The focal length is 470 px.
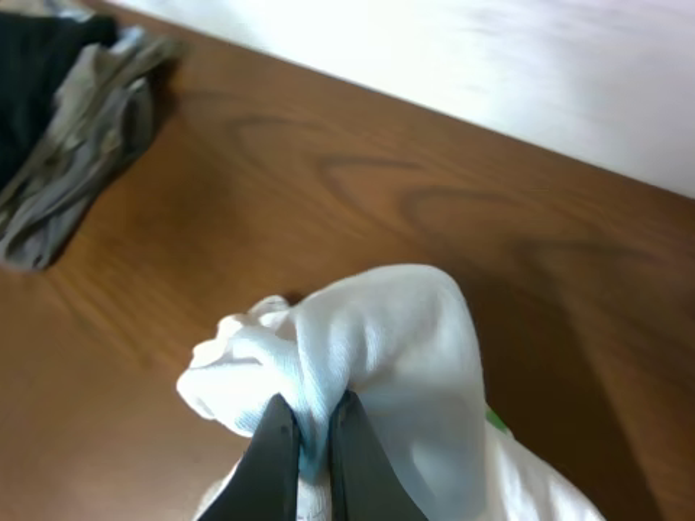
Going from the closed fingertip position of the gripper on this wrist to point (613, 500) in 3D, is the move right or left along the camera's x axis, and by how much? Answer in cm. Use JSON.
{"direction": "right", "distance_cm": 18.8}

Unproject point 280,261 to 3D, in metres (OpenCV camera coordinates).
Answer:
(-0.062, 0.001, 0.428)

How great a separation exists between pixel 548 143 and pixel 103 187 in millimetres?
443

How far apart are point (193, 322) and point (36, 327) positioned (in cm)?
15.7

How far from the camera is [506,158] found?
0.445 meters

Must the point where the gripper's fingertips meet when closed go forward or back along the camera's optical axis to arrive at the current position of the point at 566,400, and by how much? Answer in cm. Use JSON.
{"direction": "forward", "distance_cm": 26.5}

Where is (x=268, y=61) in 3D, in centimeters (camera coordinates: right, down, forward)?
(-9.0, -22.6, 52.5)

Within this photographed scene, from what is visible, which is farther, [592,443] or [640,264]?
[640,264]

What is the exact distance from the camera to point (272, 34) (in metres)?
0.494

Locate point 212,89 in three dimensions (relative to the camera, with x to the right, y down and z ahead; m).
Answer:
(-0.153, -0.194, 0.519)

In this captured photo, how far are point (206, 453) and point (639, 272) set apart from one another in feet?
1.237

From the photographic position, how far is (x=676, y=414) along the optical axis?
0.349 m

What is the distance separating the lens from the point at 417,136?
1.526 ft

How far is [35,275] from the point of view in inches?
17.57

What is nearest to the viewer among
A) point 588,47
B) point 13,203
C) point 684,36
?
point 684,36

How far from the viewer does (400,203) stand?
0.438 meters

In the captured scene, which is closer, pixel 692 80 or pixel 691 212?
pixel 692 80

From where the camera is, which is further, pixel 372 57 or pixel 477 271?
pixel 372 57

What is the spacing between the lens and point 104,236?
45.6 centimetres

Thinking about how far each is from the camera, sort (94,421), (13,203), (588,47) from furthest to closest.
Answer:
(13,203) → (94,421) → (588,47)

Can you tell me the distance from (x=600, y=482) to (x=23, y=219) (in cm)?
52.9

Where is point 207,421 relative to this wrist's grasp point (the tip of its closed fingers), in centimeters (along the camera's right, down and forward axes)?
(-10.8, 9.8, 28.2)

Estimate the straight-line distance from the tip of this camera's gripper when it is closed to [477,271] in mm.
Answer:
333

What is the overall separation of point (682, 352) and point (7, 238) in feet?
1.903

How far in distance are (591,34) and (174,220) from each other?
37.9 centimetres

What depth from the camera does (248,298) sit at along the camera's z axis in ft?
1.364

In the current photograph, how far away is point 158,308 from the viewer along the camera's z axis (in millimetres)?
420
